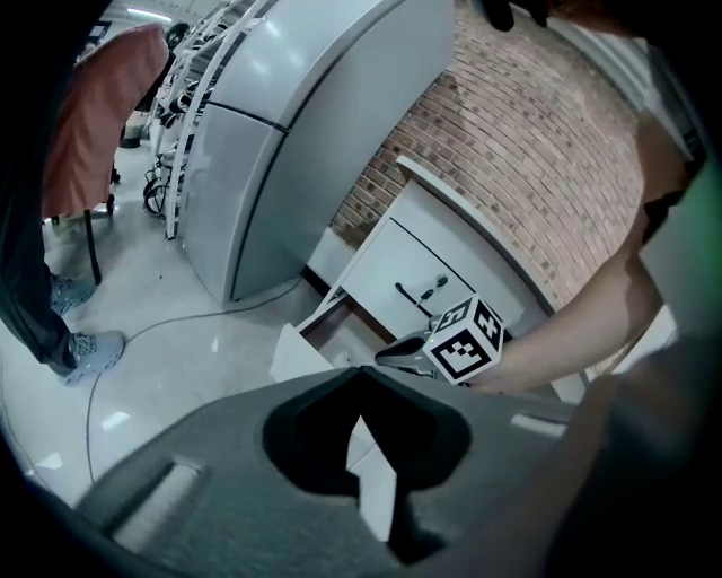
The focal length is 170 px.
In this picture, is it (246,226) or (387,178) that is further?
(387,178)

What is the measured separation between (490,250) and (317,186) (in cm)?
60.4

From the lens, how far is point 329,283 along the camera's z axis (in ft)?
3.398

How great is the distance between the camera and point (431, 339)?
195 mm

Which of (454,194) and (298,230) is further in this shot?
(298,230)

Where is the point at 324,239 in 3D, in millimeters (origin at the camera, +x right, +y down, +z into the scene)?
(-222, -282, 988)

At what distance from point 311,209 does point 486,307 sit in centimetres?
70.8

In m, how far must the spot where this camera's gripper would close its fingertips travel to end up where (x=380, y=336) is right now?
0.498

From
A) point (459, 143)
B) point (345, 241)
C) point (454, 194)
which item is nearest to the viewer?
point (454, 194)

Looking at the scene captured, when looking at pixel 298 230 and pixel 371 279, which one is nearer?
pixel 371 279

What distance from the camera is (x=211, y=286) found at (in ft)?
1.831

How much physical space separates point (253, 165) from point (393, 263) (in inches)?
16.08

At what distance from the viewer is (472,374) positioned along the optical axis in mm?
165

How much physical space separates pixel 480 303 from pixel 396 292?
18.0 cm

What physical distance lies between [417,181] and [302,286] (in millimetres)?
917

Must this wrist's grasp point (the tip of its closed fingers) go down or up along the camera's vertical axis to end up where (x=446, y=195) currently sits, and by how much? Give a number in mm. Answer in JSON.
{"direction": "up", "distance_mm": 188}

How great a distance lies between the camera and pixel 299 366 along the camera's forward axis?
1.019 feet

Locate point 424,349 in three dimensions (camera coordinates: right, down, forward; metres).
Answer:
(0.075, 0.074, 0.189)

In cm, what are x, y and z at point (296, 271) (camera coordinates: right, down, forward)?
(-39.6, -9.3, 99.4)

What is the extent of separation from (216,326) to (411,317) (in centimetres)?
71.2

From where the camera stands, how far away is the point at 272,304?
2.626 feet

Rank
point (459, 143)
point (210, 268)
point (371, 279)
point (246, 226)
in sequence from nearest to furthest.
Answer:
1. point (371, 279)
2. point (246, 226)
3. point (210, 268)
4. point (459, 143)

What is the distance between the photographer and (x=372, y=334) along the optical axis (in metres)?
0.569

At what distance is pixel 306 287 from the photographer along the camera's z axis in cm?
104.1

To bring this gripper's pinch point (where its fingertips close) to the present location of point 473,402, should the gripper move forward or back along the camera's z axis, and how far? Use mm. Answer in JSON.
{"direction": "back", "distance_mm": 54}

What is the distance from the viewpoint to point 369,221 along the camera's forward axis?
0.883 metres

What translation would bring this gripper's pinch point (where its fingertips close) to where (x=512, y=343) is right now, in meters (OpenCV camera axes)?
(0.183, 0.018, 0.058)
